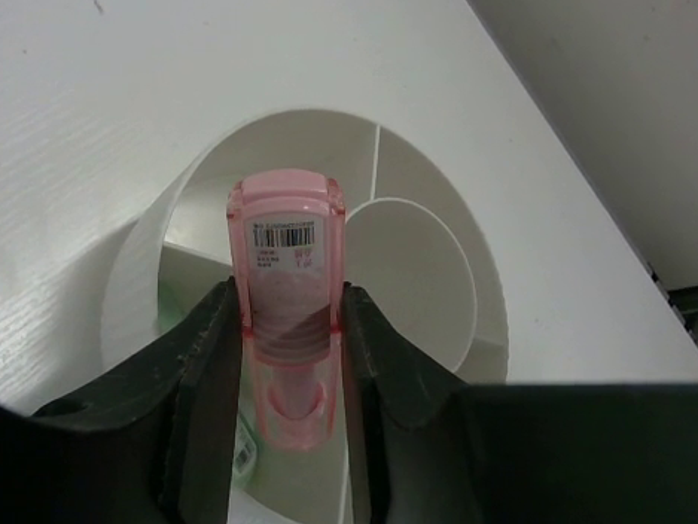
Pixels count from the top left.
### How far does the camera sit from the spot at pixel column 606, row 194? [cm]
56.0 centimetres

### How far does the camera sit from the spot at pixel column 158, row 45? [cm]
28.5 centimetres

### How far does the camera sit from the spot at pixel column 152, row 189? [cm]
26.6 centimetres

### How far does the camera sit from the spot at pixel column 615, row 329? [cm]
46.1 centimetres

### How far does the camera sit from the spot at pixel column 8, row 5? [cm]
24.5 centimetres

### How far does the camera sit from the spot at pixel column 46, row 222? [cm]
23.7 centimetres

